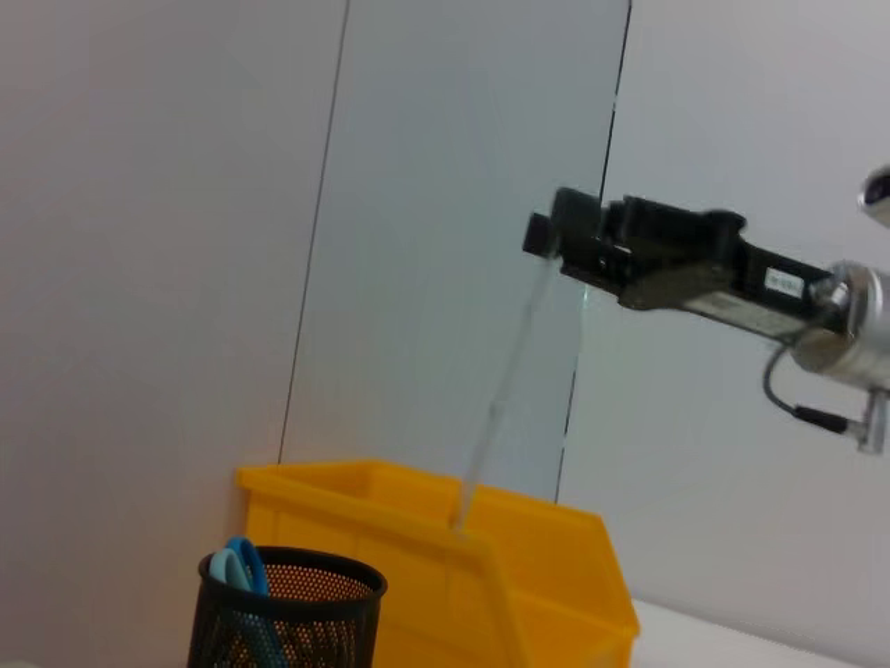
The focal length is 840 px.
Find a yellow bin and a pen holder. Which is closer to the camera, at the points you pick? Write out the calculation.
Yellow bin: pixel (462, 618), depth ≈ 42.6 cm
Pen holder: pixel (320, 611), depth ≈ 33.5 cm
Depths: 33.5 < 42.6
Closer: pen holder
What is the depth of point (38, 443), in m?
0.419
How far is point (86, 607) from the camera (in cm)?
45.3
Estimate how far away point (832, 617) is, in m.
0.747
